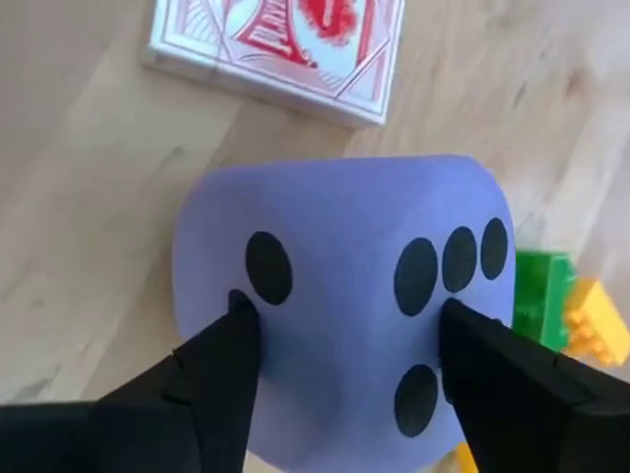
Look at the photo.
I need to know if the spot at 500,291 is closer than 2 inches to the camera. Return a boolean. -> false
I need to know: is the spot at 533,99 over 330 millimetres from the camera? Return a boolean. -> false
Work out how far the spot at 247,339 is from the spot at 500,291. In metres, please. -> roughly 0.072 metres
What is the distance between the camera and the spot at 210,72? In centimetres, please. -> Close to 14.0 centimetres.
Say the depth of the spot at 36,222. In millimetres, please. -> Depth: 131 millimetres.
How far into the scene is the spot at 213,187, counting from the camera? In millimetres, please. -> The camera is 112 millimetres from the spot at 213,187.
